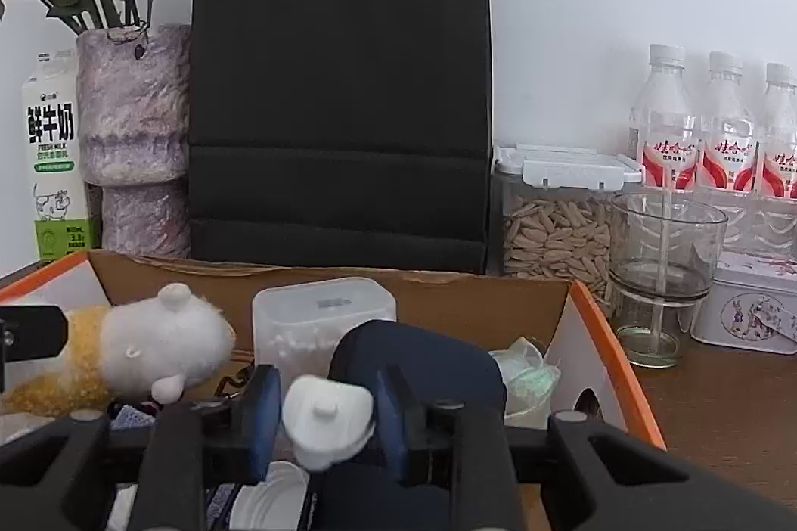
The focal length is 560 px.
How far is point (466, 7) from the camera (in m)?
0.367
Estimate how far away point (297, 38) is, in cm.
42.6
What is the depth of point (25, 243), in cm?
72.8
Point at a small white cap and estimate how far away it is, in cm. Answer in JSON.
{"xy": [327, 417], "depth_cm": 12.2}
